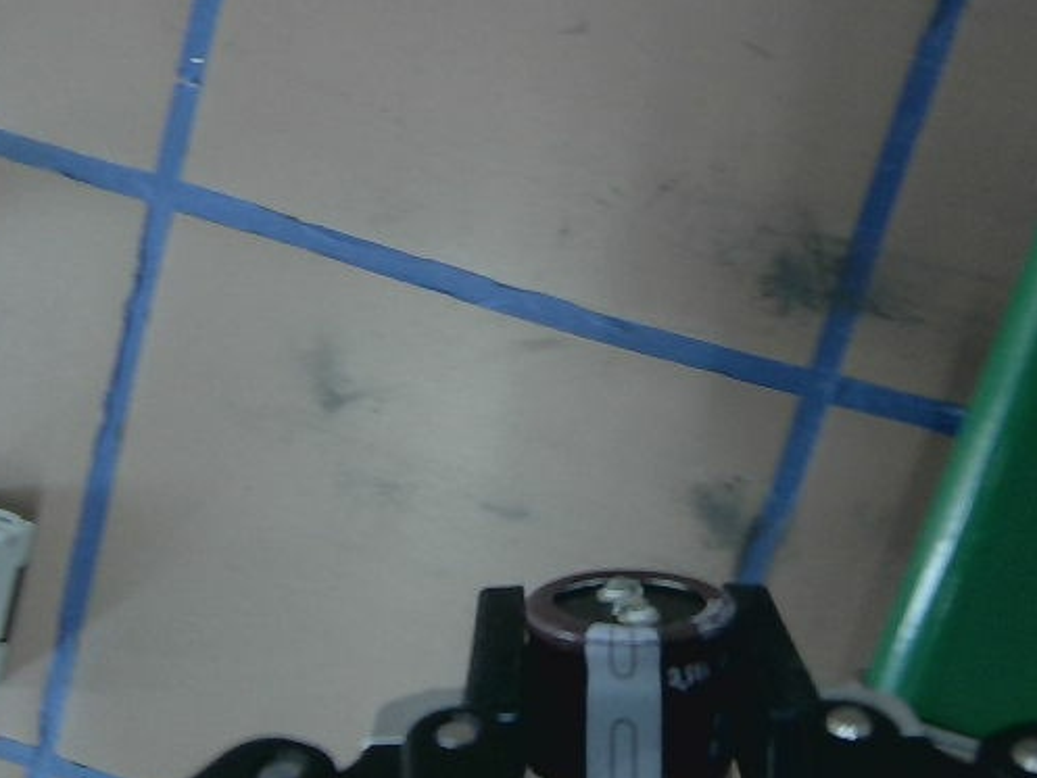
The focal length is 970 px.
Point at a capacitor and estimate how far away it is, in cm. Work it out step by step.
Position in the image: (626, 645)
Edges: (526, 683), (729, 683)
Span in the image = 729 - 526 = 203 px
Physical span: about 2.8 cm
Distance = focal length * physical span / span in the image = 970 * 2.8 / 203 = 13.4 cm
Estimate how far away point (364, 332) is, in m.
0.347
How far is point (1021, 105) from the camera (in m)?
0.311
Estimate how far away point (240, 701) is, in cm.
37.4
